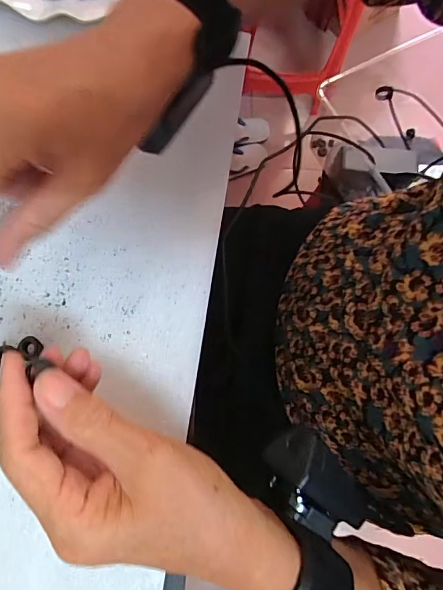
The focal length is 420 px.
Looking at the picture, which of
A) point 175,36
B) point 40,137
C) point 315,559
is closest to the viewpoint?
point 40,137

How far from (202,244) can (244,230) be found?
280mm

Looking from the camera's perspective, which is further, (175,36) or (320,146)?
(320,146)

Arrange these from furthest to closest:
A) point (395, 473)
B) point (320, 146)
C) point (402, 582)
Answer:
1. point (320, 146)
2. point (395, 473)
3. point (402, 582)

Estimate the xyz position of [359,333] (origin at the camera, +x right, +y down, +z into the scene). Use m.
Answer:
(0.110, 0.031, 0.366)

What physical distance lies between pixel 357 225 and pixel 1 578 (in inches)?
15.63

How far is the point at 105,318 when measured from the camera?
0.901ft

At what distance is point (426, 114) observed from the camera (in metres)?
0.866

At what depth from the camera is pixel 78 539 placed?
166mm

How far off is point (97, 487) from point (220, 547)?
2.35 inches

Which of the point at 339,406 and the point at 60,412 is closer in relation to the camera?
the point at 60,412

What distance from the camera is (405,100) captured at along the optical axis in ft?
2.824

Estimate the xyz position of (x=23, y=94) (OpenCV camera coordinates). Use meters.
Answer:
(-0.079, -0.080, 0.155)

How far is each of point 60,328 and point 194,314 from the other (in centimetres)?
9.0

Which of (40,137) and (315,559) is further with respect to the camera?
(315,559)

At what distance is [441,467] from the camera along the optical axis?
0.260 metres

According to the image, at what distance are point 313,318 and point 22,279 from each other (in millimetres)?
251

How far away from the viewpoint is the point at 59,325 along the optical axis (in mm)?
270

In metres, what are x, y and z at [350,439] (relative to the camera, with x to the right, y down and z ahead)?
(0.108, 0.124, 0.386)

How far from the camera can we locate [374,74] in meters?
0.822

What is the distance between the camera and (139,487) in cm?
17.8

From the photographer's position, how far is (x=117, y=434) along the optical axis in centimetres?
18.3

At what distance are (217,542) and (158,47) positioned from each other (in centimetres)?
22.7
